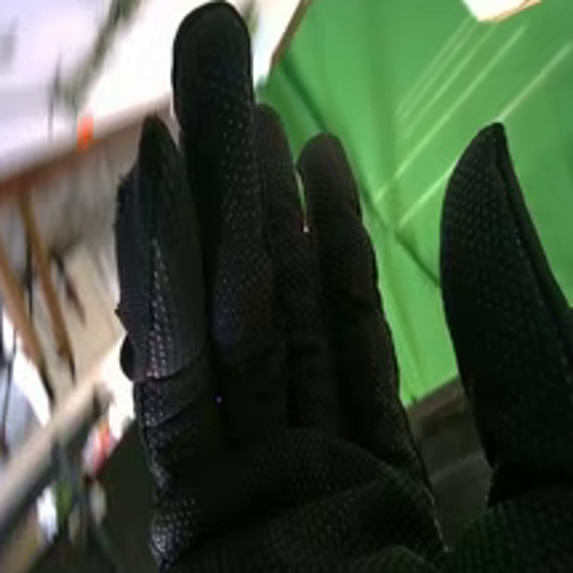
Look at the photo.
### Can you tell how far the spot at pixel (102, 219) is from the camera (cm)?
235 centimeters

### How far apart, point to point, are the spot at pixel (419, 22) and the spot at pixel (81, 238) (cm)?
232 centimeters

### For this image, determine the depth of the spot at pixel (419, 22). (in cm)
113 centimeters

### Give me the depth of the spot at pixel (459, 462). (in cm)
209 centimeters

### So how far is the spot at pixel (537, 14) from the spot at pixel (459, 462) (cm)?
167 centimeters

